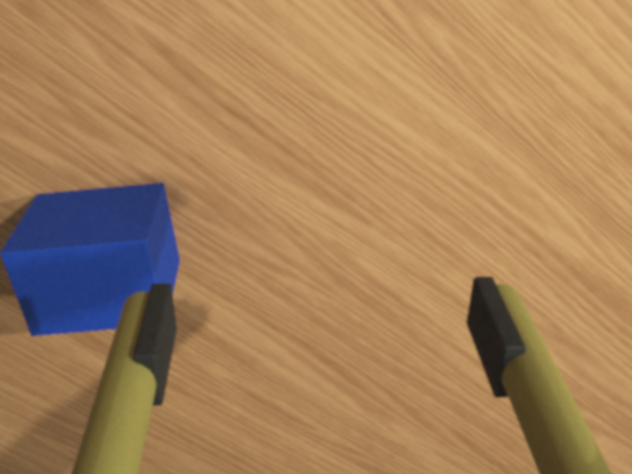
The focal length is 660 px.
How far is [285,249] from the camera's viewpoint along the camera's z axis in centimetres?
29.0

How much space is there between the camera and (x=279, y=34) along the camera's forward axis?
0.24 meters

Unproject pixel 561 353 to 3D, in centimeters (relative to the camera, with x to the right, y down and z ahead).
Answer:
(12.1, 5.7, 33.2)

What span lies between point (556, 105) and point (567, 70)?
14 millimetres

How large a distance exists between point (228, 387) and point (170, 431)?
4.3 cm

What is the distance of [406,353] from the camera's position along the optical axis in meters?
0.33

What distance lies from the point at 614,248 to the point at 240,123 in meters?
0.17

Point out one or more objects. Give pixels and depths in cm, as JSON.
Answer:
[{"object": "block", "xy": [89, 255], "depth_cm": 23.4}]

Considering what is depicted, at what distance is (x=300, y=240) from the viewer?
28.8 cm

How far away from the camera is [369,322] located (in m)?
0.32

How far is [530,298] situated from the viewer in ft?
1.03

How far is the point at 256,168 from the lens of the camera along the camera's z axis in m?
0.27

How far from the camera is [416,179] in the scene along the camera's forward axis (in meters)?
0.28

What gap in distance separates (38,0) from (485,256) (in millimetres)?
209

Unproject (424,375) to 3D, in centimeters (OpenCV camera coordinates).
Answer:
(5.4, 6.9, 33.5)
